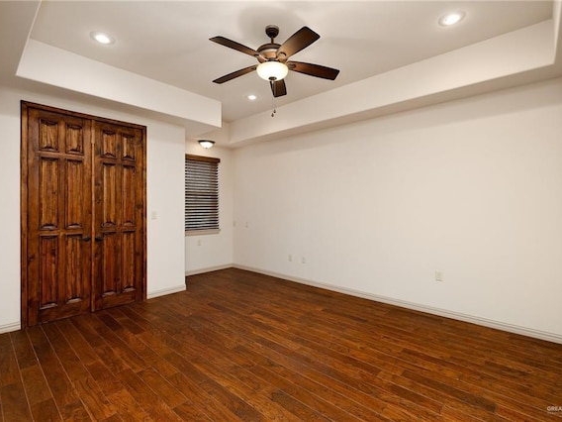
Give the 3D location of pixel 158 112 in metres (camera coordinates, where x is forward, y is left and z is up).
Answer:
(3.99, 1.65, 1.34)

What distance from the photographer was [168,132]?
4.49 meters

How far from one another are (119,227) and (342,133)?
3.53 metres

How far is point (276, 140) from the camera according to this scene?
559 centimetres

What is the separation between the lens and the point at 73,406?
1.99 meters

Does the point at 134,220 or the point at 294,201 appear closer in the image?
the point at 134,220

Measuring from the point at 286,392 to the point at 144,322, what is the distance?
2083 millimetres

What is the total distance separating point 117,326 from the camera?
3.31 meters

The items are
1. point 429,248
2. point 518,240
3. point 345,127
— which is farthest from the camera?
point 345,127

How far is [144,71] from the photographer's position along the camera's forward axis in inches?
145

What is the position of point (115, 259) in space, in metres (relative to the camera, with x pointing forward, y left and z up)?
(3.98, 2.24, -0.65)

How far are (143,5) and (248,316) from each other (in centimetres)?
330

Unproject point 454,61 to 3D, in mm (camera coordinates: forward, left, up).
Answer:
(3113, -1882, 1612)

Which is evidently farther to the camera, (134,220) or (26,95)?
(134,220)

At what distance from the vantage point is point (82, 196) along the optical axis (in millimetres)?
3671

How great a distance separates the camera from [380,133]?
4.15 meters

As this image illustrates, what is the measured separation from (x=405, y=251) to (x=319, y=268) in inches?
59.2

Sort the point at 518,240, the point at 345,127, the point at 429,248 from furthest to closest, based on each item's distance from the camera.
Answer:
the point at 345,127 > the point at 429,248 > the point at 518,240

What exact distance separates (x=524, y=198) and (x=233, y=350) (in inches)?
133

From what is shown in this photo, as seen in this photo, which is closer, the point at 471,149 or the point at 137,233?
the point at 471,149

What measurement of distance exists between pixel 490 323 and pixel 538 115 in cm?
229

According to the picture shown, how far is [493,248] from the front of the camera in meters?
3.22

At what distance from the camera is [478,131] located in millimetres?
3315
